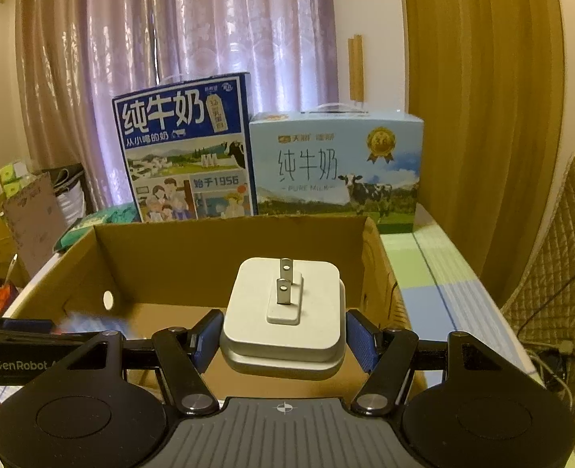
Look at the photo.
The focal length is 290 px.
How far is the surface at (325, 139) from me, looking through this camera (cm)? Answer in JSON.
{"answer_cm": 43.6}
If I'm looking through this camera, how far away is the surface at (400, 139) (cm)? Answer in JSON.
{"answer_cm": 42.9}
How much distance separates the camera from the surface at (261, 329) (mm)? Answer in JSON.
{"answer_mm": 116}
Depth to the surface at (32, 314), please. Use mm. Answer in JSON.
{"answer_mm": 206}
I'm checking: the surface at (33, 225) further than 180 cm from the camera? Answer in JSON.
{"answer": false}
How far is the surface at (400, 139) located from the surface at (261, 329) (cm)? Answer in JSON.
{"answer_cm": 40.9}
